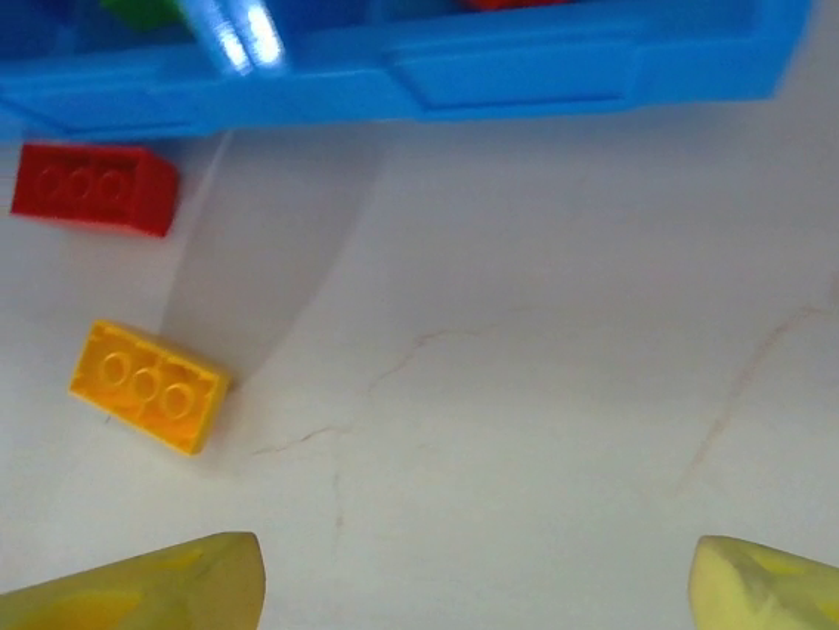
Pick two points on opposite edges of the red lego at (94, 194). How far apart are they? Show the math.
Physical size ≈ 3.3 cm
Opposite edges: (90, 227), (101, 147)
Apparent size = √((101 − 90)² + (227 − 147)²) = 81 px
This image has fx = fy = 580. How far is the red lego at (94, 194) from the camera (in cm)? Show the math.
Distance = focal length × physical size / apparent size = 580 × 3.3 / 81 = 23.6 cm
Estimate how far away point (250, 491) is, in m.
0.230
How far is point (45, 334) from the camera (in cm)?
26.1
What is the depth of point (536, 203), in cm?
20.9
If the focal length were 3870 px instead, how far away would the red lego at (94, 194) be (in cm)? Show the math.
Distance = focal length × physical size / apparent size = 3870 × 3.3 / 81 = 157.7 cm
